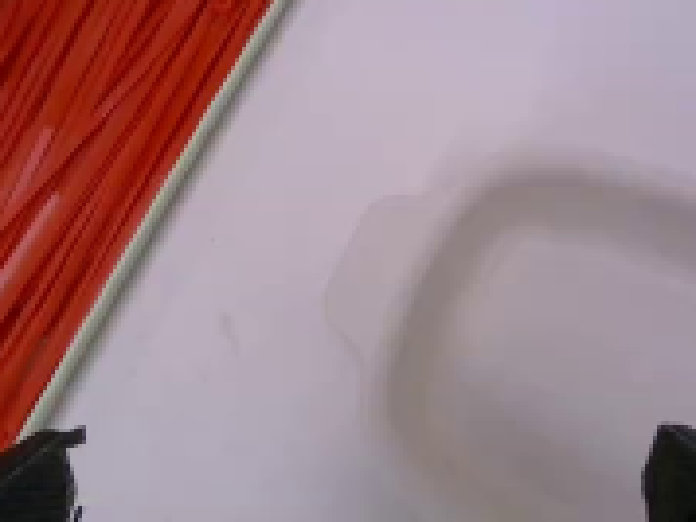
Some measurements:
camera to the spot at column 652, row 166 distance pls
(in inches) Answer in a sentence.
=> Seen from the camera, the spot at column 652, row 166 lies at a depth of 10.1 inches.
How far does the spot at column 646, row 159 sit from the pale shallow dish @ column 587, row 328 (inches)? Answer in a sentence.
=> A string stretched from the pale shallow dish @ column 587, row 328 to the spot at column 646, row 159 would measure 3.2 inches.
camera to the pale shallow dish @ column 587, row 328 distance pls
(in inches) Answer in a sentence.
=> The pale shallow dish @ column 587, row 328 has a depth from the camera of 9.4 inches.
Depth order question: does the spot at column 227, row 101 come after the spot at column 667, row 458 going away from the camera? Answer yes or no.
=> Yes.
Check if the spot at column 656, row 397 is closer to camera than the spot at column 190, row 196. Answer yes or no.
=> Yes.
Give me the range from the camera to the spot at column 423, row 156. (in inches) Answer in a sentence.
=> The distance between the lens and the spot at column 423, row 156 is 10.8 inches.
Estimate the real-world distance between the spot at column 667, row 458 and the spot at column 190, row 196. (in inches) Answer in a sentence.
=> From the spot at column 667, row 458 to the spot at column 190, row 196 it is 9.5 inches.
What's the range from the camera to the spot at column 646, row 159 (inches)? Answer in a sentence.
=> The estimated depth of the spot at column 646, row 159 from the camera is 10.1 inches.
